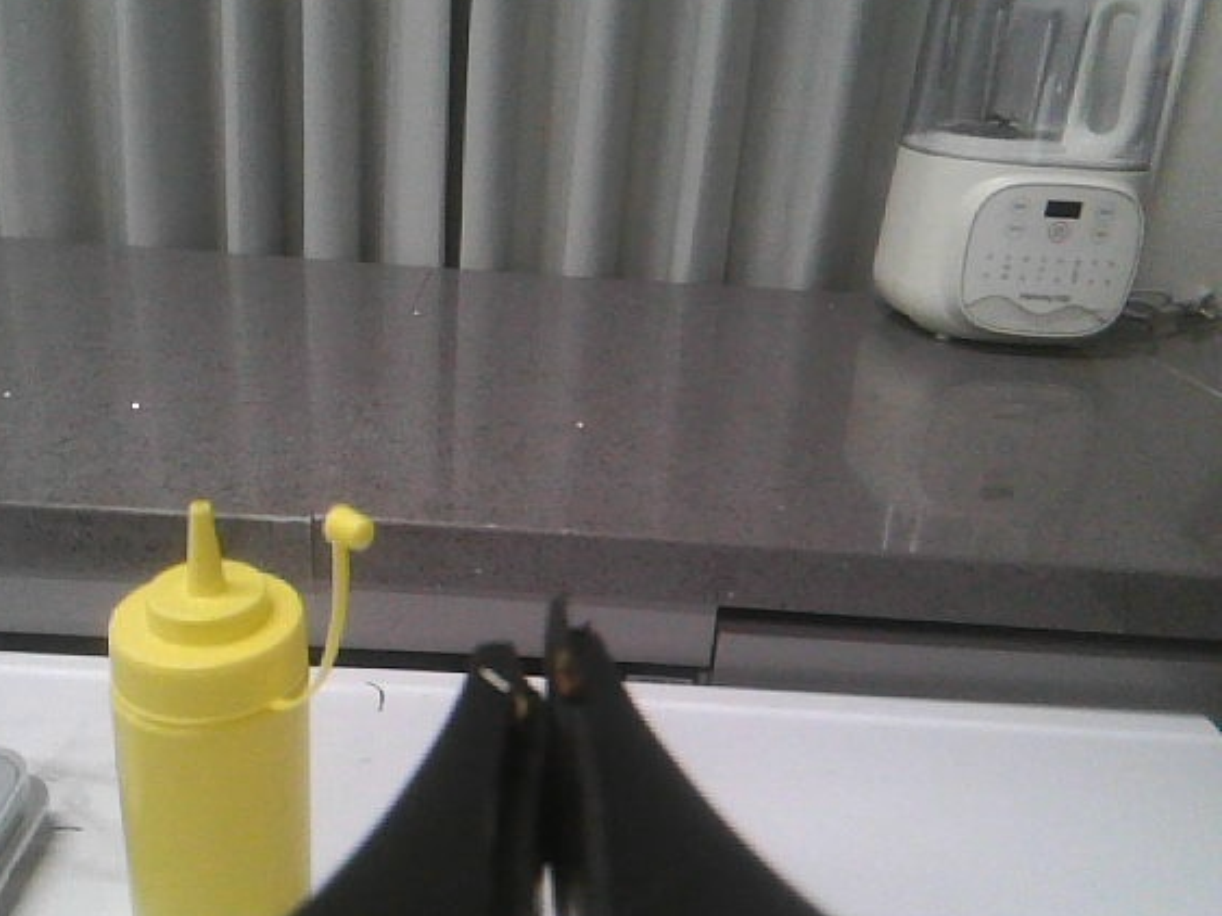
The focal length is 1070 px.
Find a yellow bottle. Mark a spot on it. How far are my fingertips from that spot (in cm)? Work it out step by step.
Where the fingertips would meet: at (548, 721), depth ≈ 11.7 cm
Yellow bottle: at (207, 643), depth ≈ 33.3 cm
Ahead = object depth - fingertip depth = 33.3 - 11.7 = 21.6 cm
Right of the fingertips ≈ -10.0 cm
Down from the fingertips ≈ 3.5 cm
Total distance = √(ahead² + right² + down²) = √(21.6² + (-10.0)² + 3.5²) = 24.1 cm
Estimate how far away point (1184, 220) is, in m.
1.11
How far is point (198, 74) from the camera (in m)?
1.15
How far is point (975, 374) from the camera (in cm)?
89.2
